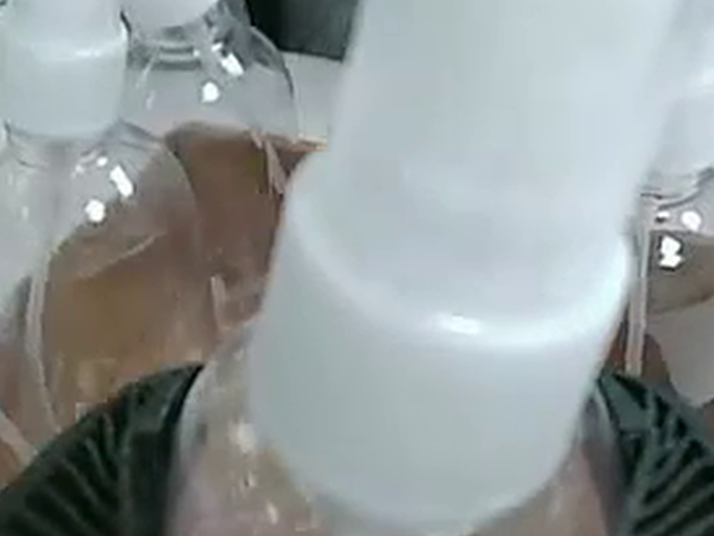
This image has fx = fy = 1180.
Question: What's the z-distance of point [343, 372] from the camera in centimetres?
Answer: Looking through the camera, point [343, 372] is about 9.9 cm away.

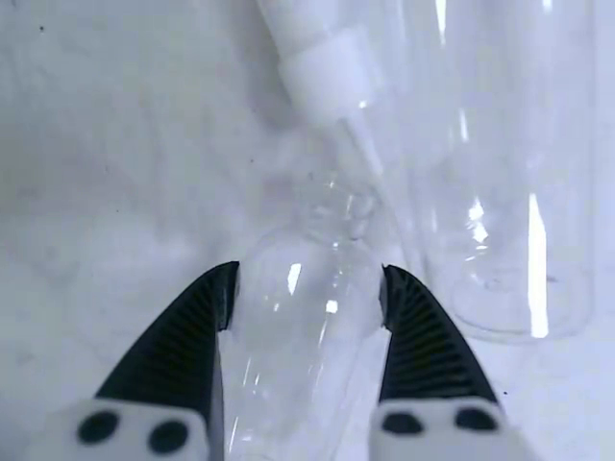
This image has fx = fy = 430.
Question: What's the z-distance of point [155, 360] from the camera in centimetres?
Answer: Looking through the camera, point [155, 360] is about 8.9 cm away.

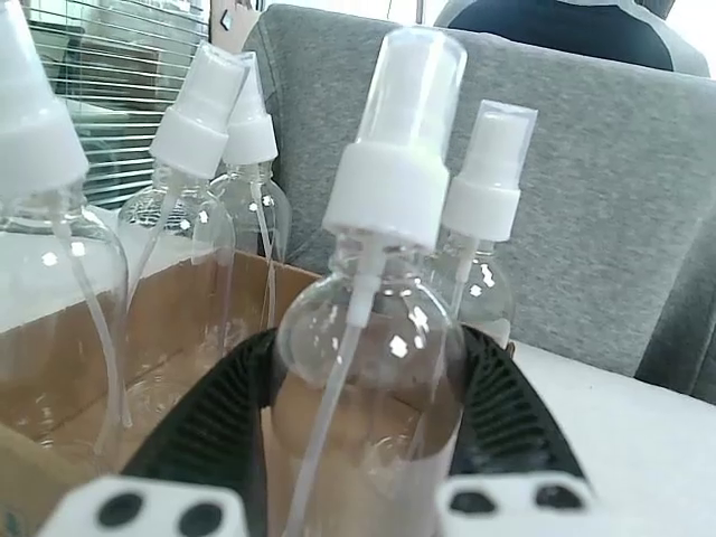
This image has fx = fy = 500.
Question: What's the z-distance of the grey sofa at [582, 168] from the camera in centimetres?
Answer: Looking through the camera, the grey sofa at [582, 168] is about 31.1 cm away.

